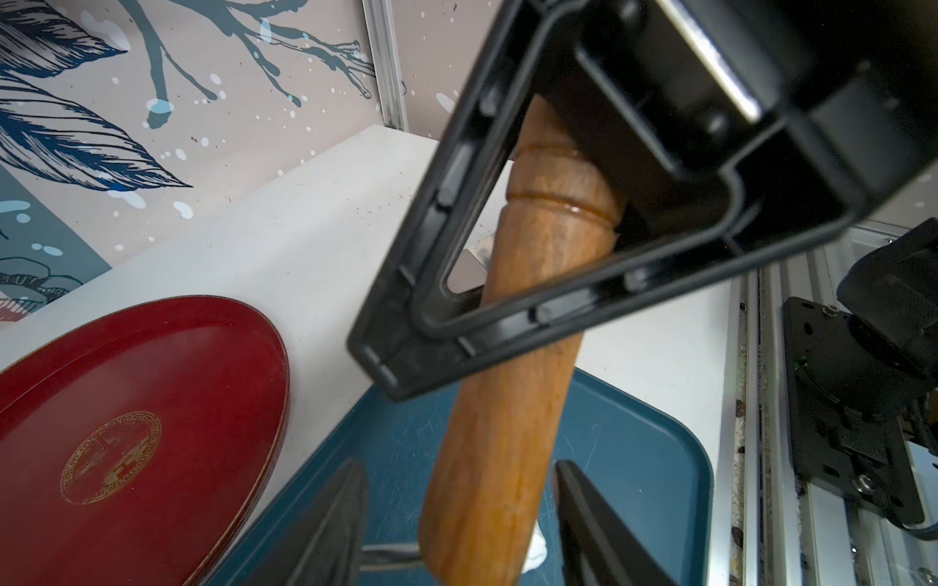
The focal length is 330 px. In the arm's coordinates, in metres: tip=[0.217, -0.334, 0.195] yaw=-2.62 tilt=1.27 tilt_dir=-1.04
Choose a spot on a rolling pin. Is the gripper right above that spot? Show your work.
Rolling pin: pixel (507, 406)
Where the gripper would land: (463, 472)
Error right in the image ≈ 0.010 m
Error up in the image ≈ 0.000 m
Image right, in the arm's axes = (cos(yaw), sin(yaw)) = (cos(-2.62), sin(-2.62)) = (-0.867, -0.498)
Image up, in the arm's axes = (-sin(yaw), cos(yaw)) = (0.498, -0.867)
Move = error right × image right + error up × image up = 0.010 × (-0.867, -0.498) + 0.000 × (0.498, -0.867) = (-0.009, -0.005) m
Goal = tip + move = (0.217, -0.334) + (-0.009, -0.005) = (0.208, -0.339) m
Distance to move = √((-0.009)² + (-0.005)²) = 0.010 m
Lined up (within 0.02 m)? 0.010 < 0.02, so yes
